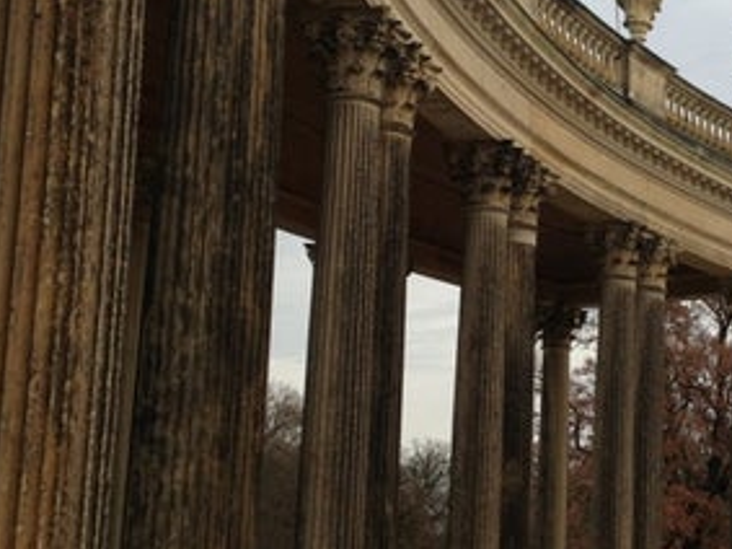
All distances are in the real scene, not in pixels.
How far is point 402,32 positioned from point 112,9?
14627 mm

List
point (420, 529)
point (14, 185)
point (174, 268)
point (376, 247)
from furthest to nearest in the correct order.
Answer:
point (420, 529), point (376, 247), point (174, 268), point (14, 185)

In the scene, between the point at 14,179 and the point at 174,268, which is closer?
the point at 14,179

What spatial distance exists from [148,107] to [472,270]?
21.4 feet

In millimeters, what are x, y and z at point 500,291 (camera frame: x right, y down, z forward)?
(2248, 281, 25668)

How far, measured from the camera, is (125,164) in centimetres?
752

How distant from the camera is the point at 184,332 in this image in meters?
13.3

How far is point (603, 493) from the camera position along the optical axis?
30.4 metres

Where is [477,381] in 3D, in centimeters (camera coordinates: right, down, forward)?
(180, 174, 2487)

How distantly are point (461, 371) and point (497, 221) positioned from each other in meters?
2.87

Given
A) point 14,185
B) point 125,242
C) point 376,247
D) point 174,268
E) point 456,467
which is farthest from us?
point 456,467

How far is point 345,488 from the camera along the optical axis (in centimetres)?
1923

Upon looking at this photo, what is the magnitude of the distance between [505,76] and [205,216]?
1395 centimetres

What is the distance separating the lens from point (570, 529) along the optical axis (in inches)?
2399

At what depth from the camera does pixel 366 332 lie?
19.7 metres

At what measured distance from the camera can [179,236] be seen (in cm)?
1338

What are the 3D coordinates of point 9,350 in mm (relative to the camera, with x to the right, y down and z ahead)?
(-1383, 298, 6162)

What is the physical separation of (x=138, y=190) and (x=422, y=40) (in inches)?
266

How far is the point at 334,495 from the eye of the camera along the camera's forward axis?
19.1 metres

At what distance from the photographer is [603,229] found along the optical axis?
32418 mm

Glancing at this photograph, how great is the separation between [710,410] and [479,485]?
39.1 meters

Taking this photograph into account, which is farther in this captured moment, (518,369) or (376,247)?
(518,369)

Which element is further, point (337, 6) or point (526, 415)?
point (526, 415)
